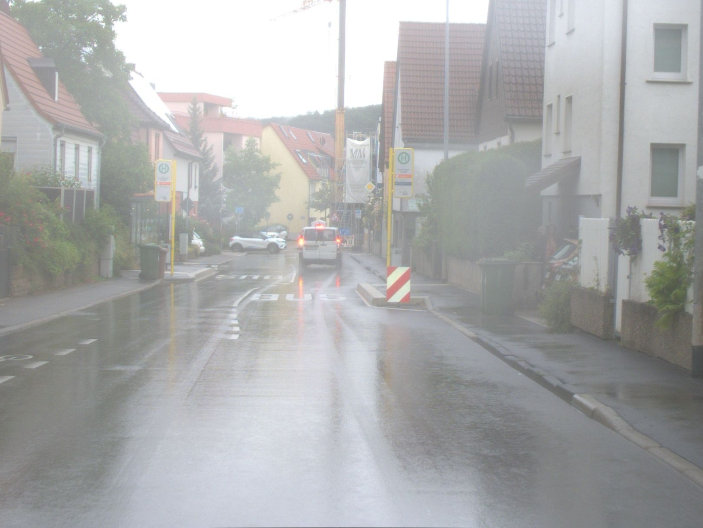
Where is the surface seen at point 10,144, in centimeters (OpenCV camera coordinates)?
(-894, -313, 3941)

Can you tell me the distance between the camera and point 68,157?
48214mm

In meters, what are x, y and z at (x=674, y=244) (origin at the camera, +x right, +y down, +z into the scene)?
(3.64, -0.22, 17.06)

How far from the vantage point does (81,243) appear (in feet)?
128

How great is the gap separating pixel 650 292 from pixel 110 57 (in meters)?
44.6

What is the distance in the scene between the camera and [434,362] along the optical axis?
31.7 m

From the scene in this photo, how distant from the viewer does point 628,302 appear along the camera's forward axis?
19788 millimetres

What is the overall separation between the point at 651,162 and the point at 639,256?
45.0 feet

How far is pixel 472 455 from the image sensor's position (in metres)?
31.5

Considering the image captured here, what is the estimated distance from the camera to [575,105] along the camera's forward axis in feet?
120

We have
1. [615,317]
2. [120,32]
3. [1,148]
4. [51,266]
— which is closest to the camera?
[615,317]

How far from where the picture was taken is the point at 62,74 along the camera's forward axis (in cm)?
5239

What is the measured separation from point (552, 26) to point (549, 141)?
7.84 metres

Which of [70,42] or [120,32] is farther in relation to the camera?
[70,42]

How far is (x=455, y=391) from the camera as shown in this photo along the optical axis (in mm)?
31642

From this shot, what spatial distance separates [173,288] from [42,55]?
1237 cm

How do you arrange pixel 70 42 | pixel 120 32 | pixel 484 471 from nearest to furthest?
1. pixel 484 471
2. pixel 120 32
3. pixel 70 42

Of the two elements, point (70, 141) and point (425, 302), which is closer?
point (425, 302)

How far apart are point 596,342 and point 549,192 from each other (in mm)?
14881

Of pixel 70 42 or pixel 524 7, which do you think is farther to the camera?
pixel 70 42

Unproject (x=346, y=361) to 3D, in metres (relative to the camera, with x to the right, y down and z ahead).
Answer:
(-0.09, 2.04, 31.84)

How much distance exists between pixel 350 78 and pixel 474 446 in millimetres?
8084

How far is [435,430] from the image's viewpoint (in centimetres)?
3159
